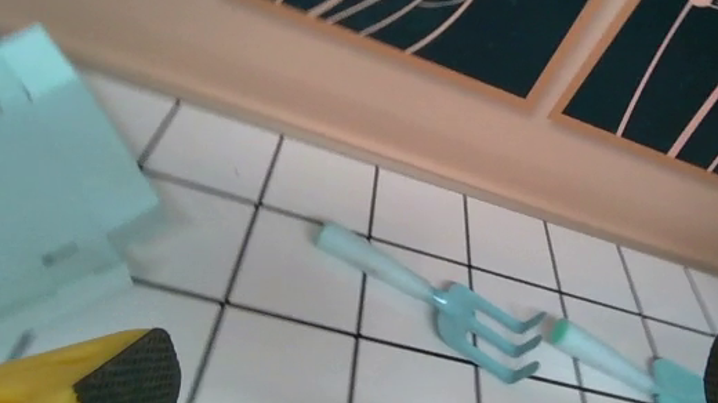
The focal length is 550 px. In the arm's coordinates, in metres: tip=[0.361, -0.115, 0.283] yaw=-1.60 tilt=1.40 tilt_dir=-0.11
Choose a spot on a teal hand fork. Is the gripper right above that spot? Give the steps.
Teal hand fork: at (450, 309)
Where the gripper would land: below the picture
Offset right in the picture ≈ 0.135 m
Offset up in the picture ≈ 0.232 m
Picture right, in the arm's axes = (cos(yaw), sin(yaw)) = (cos(-1.60), sin(-1.60)) = (-0.029, -1.000)
Picture up, in the arm's axes = (-sin(yaw), cos(yaw)) = (1.000, -0.029)
Move = offset right · picture right + offset up · picture up = 0.135 · (-0.029, -1.000) + 0.232 · (1.000, -0.029) = (0.228, -0.142) m
Goal = tip + move = (0.361, -0.115) + (0.228, -0.142) = (0.589, -0.257) m
Distance to move = √(0.228² + (-0.142)²) = 0.269 m
Lined up (within 0.02 m)? 0.269 ≥ 0.02, so no
